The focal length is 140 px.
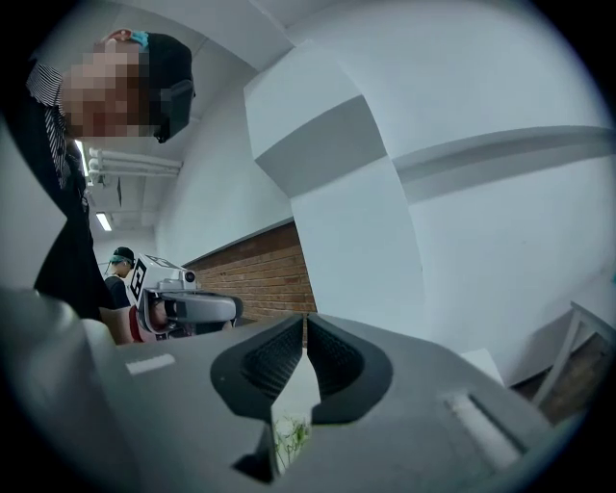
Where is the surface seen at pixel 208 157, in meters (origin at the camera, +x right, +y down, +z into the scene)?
(-0.866, -0.795, 1.080)

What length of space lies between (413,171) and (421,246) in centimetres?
30.9

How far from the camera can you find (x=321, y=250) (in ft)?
1.787

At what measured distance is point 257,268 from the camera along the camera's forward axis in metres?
1.050

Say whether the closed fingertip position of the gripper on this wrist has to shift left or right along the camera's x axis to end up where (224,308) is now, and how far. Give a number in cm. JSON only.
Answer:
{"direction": "left", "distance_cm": 8.0}

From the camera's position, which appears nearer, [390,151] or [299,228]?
[390,151]

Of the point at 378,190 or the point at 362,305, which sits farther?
the point at 362,305

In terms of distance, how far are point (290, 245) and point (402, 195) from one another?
63.4cm

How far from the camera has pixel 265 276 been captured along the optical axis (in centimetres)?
101.7

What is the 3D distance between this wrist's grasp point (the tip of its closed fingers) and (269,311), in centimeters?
107.9

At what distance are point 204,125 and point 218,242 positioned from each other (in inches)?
53.55

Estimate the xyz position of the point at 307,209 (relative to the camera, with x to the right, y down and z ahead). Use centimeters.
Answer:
(1.8, -13.5, 55.7)

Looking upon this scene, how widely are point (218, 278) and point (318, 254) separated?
1352 millimetres

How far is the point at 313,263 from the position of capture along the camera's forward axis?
1.871 ft

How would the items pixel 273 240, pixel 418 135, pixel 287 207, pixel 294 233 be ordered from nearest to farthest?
pixel 418 135, pixel 287 207, pixel 294 233, pixel 273 240

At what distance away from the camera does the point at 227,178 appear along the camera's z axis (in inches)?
36.37

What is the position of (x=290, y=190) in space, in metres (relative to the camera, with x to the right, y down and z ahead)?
(-0.051, -0.216, 0.560)

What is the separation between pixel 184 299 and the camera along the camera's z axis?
0.135 meters

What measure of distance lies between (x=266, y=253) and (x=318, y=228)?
55.2 centimetres

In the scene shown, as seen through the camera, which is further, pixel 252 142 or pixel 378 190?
pixel 252 142

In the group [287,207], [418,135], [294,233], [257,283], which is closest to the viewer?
[418,135]

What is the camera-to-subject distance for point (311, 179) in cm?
50.7

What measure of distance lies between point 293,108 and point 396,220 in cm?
48.8

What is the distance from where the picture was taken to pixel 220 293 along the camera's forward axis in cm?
143.6

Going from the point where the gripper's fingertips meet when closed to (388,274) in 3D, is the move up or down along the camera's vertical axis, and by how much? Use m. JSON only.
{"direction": "down", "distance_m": 0.046}

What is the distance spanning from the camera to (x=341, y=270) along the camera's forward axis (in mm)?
511

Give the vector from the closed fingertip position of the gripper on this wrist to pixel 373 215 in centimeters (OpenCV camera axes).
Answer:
(23.3, -14.5, 32.6)
